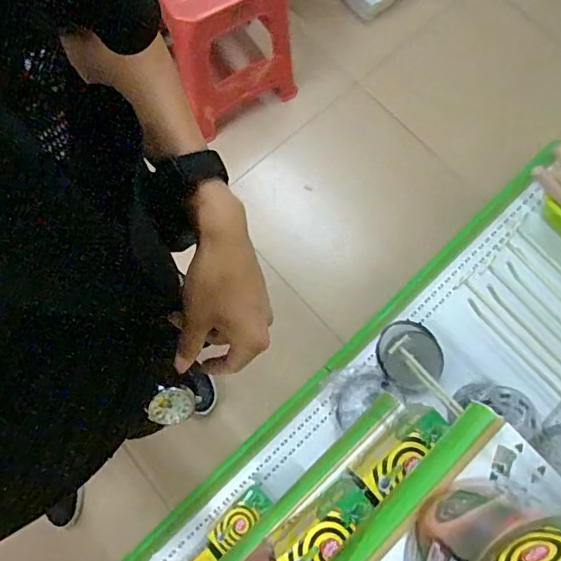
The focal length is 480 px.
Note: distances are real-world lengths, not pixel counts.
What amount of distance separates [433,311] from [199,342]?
93.9 centimetres

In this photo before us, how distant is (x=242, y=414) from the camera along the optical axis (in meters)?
1.29

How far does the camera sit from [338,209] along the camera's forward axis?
144.2 cm

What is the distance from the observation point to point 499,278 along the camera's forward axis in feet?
4.16

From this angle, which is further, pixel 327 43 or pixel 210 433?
pixel 327 43

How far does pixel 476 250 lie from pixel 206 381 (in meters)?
0.77

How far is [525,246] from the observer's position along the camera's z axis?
1305mm

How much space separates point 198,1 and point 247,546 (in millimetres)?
1002

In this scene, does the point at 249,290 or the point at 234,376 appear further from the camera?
the point at 234,376

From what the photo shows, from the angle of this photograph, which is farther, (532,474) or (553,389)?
(553,389)

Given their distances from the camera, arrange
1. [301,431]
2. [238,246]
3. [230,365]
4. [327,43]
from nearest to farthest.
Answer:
[238,246] → [230,365] → [301,431] → [327,43]

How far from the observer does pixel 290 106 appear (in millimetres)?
1520

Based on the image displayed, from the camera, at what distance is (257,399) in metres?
1.31

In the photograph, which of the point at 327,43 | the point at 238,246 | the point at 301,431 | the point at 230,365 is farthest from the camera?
the point at 327,43

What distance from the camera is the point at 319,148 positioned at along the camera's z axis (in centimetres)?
148.6

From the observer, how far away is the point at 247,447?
1.21 m

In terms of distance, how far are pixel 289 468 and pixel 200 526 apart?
0.748ft

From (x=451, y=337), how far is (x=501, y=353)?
0.12m

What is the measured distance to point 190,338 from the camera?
0.38 metres

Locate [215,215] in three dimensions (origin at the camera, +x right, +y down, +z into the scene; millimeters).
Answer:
(-48, -48, 347)

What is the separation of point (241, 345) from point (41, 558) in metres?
1.13

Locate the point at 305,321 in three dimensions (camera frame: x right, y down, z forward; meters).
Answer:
(0.067, 0.110, 1.349)

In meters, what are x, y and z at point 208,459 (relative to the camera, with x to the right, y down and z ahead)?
(-0.186, 0.452, 1.271)
